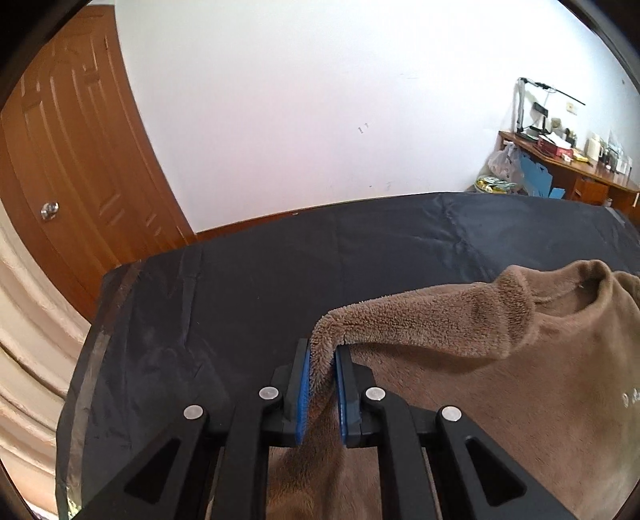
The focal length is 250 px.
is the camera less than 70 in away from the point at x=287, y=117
yes

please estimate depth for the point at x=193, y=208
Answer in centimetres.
~155.8 cm

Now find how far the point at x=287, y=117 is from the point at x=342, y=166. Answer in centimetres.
~45.1 cm

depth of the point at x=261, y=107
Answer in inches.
~43.2 in

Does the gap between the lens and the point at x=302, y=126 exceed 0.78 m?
yes

